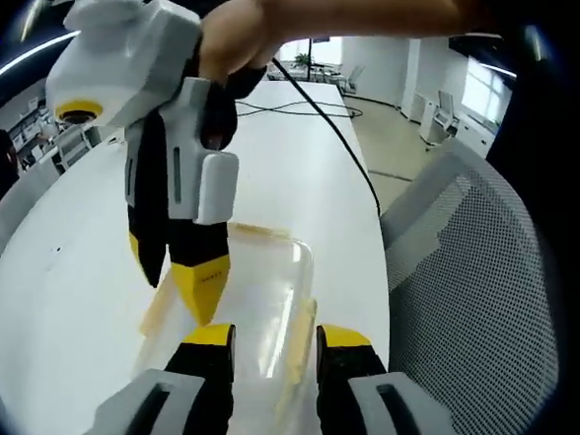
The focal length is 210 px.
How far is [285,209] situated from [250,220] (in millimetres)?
55

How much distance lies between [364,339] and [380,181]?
6.715ft

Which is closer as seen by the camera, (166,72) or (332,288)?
(166,72)

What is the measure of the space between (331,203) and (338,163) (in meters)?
0.14

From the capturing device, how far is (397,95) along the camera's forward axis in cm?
382.7

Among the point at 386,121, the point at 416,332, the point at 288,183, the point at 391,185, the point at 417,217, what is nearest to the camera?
the point at 416,332

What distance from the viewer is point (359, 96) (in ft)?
13.38

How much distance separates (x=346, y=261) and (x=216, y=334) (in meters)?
0.19

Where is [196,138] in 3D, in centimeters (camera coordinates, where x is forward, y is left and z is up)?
(7.8, 3.9, 3.4)

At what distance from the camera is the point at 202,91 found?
0.07m

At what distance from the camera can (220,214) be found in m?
0.09

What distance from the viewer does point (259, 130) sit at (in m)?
0.55

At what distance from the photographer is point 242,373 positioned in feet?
0.49

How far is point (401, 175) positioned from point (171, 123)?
2.35 meters

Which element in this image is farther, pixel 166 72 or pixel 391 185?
pixel 391 185

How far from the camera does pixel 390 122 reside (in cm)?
338.9

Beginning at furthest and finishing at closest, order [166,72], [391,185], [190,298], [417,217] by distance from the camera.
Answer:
[391,185], [417,217], [190,298], [166,72]

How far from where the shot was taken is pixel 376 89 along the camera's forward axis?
387.3cm

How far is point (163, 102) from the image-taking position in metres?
0.07

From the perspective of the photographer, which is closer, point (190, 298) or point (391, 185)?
point (190, 298)

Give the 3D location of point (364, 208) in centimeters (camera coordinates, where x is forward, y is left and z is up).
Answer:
(31.9, -11.9, 1.5)

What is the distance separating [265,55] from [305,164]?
0.32m

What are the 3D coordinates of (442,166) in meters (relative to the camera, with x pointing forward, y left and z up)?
(0.197, -0.185, 0.064)
